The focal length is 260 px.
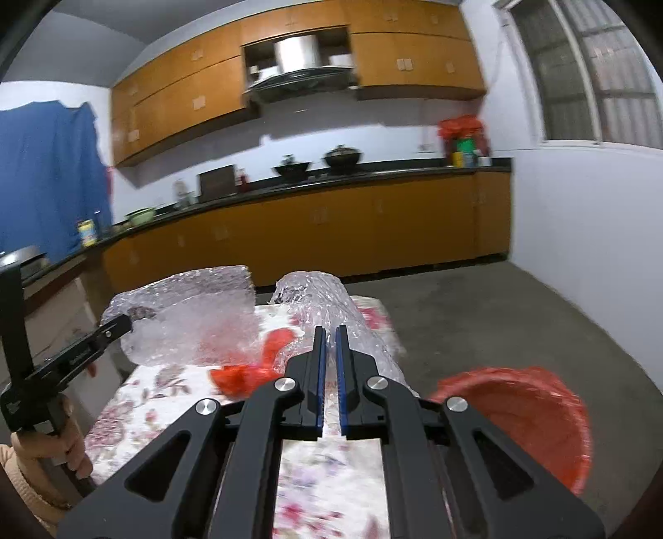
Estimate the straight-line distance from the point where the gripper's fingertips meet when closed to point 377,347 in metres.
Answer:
0.027

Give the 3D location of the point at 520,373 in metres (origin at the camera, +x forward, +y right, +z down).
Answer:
(0.300, 0.305, 0.168)

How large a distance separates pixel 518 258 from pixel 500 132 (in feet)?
3.456

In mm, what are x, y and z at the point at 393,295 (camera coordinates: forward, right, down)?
(1679, 421, 178)

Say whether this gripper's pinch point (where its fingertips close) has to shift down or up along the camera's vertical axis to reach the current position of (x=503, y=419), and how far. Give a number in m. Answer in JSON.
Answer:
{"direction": "down", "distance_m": 0.225}

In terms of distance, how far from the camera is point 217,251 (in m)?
1.853

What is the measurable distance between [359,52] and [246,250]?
5.930ft

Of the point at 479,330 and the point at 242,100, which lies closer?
the point at 479,330

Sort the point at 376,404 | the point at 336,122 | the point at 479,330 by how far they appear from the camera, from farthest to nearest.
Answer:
1. the point at 336,122
2. the point at 479,330
3. the point at 376,404

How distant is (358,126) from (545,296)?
6.591 ft

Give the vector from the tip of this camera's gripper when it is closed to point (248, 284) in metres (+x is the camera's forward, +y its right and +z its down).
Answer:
(0.097, -0.077, -0.023)

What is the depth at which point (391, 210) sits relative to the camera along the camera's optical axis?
5.619ft

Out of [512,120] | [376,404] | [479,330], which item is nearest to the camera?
[376,404]

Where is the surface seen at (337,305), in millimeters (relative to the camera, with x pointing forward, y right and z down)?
(151, 4, 21)

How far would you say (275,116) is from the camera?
1.982 metres

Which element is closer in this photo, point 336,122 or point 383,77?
point 383,77

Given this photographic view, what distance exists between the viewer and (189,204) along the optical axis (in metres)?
2.109

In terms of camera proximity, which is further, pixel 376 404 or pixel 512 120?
pixel 512 120

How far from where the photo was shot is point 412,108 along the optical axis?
6.258ft

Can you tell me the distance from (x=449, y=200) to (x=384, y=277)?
0.773 meters

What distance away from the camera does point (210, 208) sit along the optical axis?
1737 millimetres

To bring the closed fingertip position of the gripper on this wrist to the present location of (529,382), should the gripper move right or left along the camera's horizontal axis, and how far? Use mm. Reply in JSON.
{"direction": "right", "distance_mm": 309}

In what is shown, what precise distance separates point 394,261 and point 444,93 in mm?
1578

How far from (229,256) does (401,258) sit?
130.2 cm

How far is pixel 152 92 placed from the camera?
1.511 meters

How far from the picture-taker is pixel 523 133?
49.24 inches

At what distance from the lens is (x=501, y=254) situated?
1887mm
